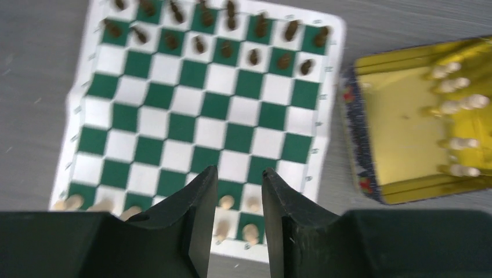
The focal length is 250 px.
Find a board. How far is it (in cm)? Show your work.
Position in the image: (176, 110)
Endpoints: (67, 100), (328, 142)
Apparent span = √((328 − 67)² + (142 − 100)²) = 264 px
Physical span ≈ 34.1 cm
Depth = focal length × physical span ÷ apparent span = 250 × 34.1 ÷ 264 = 32.3 cm
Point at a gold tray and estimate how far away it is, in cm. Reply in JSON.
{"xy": [400, 128], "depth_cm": 32.7}
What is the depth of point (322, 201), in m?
0.324
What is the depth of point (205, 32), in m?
0.328
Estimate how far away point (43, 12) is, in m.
0.327
